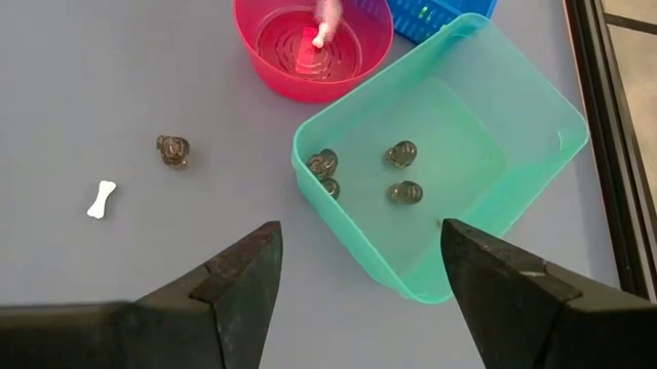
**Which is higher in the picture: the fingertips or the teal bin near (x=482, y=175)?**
The teal bin near (x=482, y=175)

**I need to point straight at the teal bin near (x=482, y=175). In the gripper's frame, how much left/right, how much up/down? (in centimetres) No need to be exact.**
Right by 12 centimetres, down by 4 centimetres

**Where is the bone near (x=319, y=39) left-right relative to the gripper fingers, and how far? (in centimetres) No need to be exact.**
Left by 2 centimetres

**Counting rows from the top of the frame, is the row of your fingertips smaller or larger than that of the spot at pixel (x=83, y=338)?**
Smaller

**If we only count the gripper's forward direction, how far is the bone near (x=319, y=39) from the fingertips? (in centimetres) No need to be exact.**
21 centimetres

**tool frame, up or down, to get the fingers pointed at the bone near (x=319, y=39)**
Up

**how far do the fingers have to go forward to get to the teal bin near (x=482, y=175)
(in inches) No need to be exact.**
7 inches

